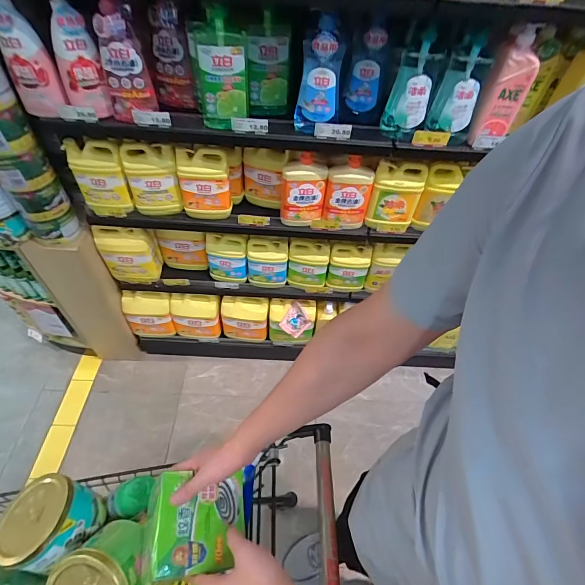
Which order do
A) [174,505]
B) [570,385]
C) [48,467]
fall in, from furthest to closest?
[48,467]
[174,505]
[570,385]

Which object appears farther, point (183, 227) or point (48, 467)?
point (48, 467)

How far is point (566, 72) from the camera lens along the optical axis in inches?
32.63

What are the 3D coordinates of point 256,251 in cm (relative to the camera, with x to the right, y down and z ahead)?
(-13.1, -15.0, 128.3)

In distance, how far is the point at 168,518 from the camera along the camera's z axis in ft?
1.666

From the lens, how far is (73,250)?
113.9 centimetres

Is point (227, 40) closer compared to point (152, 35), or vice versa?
point (227, 40)

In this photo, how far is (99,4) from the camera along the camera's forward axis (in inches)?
28.91

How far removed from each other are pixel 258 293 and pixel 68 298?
2.419 feet

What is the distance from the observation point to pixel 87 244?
3.957ft

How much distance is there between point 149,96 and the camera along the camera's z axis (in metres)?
0.865

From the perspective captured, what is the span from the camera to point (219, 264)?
1345 mm

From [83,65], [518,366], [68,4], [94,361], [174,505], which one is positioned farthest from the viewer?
[94,361]

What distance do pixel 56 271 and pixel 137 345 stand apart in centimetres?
55.6

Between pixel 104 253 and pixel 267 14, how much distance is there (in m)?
0.951

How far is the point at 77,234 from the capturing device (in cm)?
115.5

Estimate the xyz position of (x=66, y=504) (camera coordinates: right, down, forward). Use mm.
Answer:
(-400, 375, 621)

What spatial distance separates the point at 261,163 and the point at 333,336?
31.20 inches

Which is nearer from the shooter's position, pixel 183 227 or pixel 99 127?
pixel 99 127

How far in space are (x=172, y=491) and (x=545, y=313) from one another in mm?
539

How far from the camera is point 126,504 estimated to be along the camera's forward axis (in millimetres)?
660

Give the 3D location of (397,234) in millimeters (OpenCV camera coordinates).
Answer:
(348, -193, 1159)

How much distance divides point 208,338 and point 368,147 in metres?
1.112
